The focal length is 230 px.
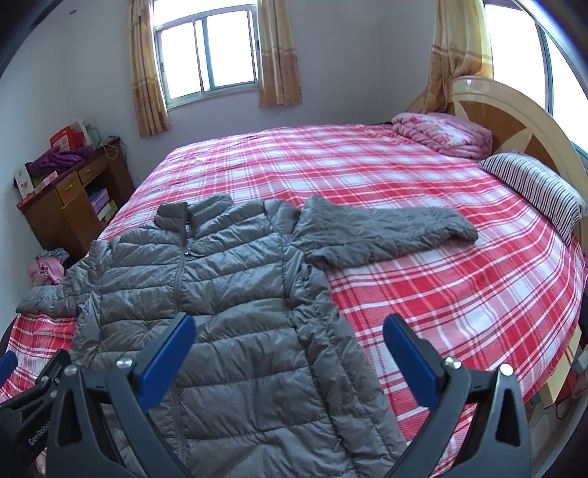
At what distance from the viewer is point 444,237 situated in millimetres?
362

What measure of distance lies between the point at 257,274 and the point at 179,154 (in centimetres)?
115.0

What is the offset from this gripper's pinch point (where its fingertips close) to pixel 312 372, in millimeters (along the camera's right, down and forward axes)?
(26, 96, 91)

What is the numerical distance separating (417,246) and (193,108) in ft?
7.264

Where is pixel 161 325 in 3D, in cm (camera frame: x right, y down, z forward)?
(-18.0, 10.6, 27.5)

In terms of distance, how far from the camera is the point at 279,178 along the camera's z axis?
0.652 meters

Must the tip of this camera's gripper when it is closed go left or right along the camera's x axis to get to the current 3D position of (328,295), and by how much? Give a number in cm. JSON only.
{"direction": "right", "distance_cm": 5.2}

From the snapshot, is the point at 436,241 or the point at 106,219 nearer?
the point at 436,241

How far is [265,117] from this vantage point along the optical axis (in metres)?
1.902

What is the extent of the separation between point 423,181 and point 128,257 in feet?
2.707

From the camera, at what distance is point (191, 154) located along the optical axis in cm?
107.1

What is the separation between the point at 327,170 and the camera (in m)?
0.680

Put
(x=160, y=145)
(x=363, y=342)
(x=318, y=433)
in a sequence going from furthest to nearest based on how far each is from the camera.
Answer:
(x=160, y=145), (x=363, y=342), (x=318, y=433)

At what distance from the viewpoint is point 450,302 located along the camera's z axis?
0.275 meters

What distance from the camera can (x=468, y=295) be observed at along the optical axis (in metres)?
0.277

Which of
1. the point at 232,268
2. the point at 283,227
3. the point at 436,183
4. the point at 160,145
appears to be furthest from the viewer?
the point at 160,145

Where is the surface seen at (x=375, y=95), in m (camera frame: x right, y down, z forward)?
(0.893, -1.594, 1.802)

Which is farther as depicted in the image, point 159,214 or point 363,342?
point 159,214

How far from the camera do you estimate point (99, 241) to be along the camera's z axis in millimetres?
386

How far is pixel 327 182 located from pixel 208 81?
1.948 meters

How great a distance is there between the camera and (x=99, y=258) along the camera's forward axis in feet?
1.180

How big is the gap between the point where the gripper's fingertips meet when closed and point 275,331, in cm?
14.2

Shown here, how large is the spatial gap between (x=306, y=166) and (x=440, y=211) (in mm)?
449

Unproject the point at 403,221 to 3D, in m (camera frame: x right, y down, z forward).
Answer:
(0.237, -0.059, 0.421)

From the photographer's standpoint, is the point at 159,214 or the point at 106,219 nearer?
the point at 159,214

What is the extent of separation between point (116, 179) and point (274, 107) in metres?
1.692

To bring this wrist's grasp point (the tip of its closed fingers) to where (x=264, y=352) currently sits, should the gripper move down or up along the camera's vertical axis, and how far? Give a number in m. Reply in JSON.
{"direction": "down", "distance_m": 0.077}
